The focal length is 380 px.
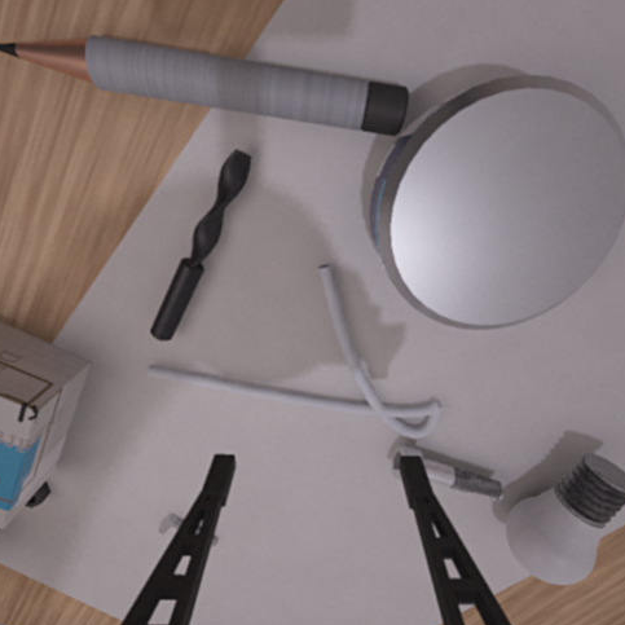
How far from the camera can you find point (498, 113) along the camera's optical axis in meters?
0.12

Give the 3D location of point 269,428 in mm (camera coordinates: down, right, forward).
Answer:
(66, -24, 208)

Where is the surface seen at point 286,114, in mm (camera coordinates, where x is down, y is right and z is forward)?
(-71, -10, 139)

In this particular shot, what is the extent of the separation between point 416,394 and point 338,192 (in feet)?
0.36

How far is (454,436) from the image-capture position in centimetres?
20.7

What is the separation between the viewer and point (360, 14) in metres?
0.14

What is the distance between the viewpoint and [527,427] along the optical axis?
0.20 m

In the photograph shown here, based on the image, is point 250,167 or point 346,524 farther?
point 346,524

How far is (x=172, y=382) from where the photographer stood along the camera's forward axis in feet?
0.65

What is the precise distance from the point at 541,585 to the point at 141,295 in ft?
1.06

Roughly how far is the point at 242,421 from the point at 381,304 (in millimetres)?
100

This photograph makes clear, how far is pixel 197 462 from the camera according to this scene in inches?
8.62

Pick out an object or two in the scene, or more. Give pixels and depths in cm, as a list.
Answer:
- marker (223, 82): 13.3 cm
- can (501, 201): 12.7 cm
- bolt (450, 476): 20.1 cm
- bulb (568, 520): 18.7 cm
- hex key (174, 523): 23.2 cm
- box (5, 414): 15.7 cm

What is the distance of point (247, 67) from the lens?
13.2cm

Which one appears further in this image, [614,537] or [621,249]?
[614,537]

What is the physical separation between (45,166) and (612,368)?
0.915 feet

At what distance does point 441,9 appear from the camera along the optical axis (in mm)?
137
